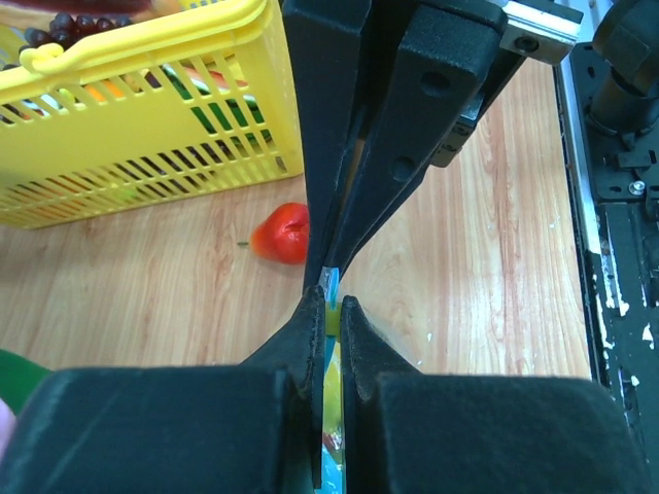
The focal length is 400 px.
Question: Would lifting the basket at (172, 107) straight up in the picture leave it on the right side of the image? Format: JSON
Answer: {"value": "no"}

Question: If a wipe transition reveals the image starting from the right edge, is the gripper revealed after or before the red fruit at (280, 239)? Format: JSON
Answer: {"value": "before"}

